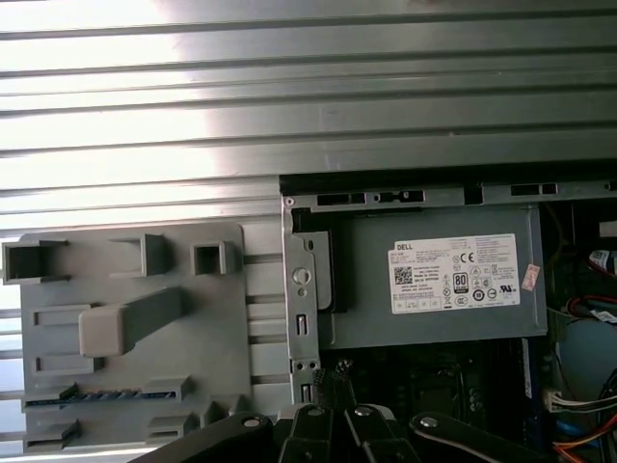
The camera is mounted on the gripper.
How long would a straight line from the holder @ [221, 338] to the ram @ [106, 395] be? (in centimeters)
11.9 cm
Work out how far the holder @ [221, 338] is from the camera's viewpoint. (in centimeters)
37.3 cm
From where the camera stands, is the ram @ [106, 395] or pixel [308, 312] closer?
Pixel [308, 312]
